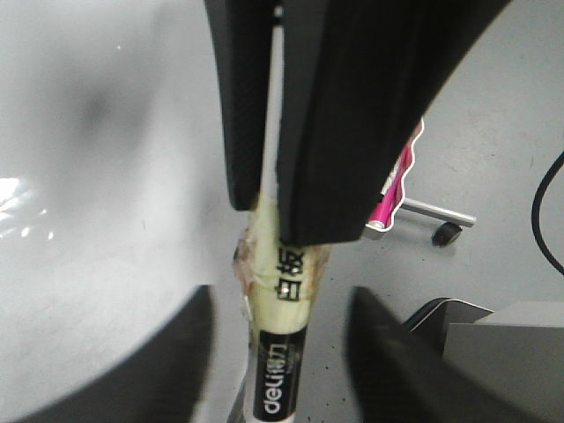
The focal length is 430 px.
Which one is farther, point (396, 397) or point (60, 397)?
point (60, 397)

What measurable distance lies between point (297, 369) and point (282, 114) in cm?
6.2

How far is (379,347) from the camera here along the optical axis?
90 mm

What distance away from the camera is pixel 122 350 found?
20.8cm

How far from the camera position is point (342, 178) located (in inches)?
3.81

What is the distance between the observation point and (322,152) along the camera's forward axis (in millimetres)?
91

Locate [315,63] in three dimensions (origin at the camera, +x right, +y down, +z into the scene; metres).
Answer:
(0.006, -0.023, 0.078)

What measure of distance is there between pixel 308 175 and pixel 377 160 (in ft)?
0.054

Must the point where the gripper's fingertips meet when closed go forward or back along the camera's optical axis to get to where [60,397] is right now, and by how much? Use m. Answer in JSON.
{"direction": "forward", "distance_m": 0.085}

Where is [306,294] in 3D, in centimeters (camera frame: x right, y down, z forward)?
(0.6, 2.4, 10.3)

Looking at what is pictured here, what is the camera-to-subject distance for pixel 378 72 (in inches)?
3.31

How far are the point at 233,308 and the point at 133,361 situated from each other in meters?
0.140

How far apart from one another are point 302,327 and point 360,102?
0.054m

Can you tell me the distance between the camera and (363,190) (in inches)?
3.97

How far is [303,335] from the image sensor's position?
0.345 feet

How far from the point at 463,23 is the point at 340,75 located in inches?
1.02

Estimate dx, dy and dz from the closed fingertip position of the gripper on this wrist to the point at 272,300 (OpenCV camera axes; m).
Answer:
(-0.002, -0.008, -0.015)

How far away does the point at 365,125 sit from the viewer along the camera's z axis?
0.296ft

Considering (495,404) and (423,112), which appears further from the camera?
(423,112)

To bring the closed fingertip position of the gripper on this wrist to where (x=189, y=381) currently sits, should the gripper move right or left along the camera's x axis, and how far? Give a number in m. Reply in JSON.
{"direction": "left", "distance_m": 0.018}

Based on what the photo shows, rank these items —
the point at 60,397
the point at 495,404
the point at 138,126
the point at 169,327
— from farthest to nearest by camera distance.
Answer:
the point at 138,126, the point at 60,397, the point at 169,327, the point at 495,404

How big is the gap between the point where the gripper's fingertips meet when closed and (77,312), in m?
0.146

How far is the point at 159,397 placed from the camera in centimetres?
6.6

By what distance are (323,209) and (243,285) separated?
1.14 inches

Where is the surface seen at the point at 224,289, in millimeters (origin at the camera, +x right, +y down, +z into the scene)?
(-29, 48, 219)

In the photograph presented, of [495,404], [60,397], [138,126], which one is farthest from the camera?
[138,126]

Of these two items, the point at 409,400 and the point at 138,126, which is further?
the point at 138,126
